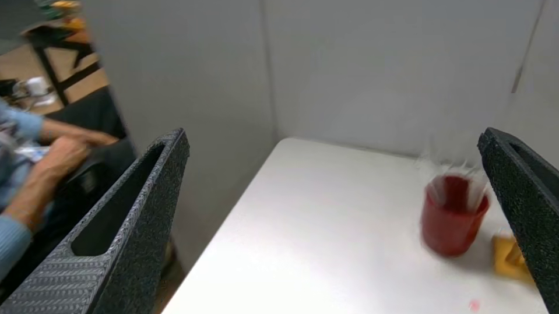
The spot at (x=250, y=190) is how far from the red cup at (x=452, y=215) (cm)? -> 34.4 centimeters
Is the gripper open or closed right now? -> It is open.
So is the red cup at (x=452, y=215) further from the camera than 70 centimeters, would you say? -> nope
From where the camera sits, does the spot at (x=290, y=179) lie nearer than the spot at (x=449, y=7)? -> nope
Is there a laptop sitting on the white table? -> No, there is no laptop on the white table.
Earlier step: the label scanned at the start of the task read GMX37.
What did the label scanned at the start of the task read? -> It read GMX37.
The spot at (x=449, y=7) and the spot at (x=509, y=186): distance (cm)? -> 49.6 centimeters
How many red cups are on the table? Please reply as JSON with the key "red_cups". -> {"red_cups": 1}
